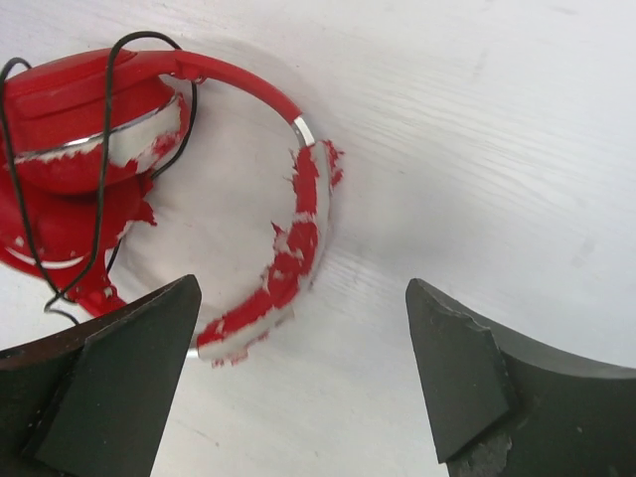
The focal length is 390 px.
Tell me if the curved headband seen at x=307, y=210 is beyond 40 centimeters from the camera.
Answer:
no
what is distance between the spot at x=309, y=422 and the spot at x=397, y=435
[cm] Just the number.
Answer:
5.6
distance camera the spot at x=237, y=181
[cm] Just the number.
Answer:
22.9
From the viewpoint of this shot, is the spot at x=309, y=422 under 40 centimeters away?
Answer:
yes
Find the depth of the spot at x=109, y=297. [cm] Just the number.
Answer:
22.3
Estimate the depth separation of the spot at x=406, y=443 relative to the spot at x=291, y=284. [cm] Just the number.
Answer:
3.8
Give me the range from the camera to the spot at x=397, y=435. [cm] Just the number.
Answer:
23.7
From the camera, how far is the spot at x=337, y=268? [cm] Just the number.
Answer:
22.4
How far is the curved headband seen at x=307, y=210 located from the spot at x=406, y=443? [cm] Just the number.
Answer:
15.8
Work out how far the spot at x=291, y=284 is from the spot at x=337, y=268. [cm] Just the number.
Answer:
3.6
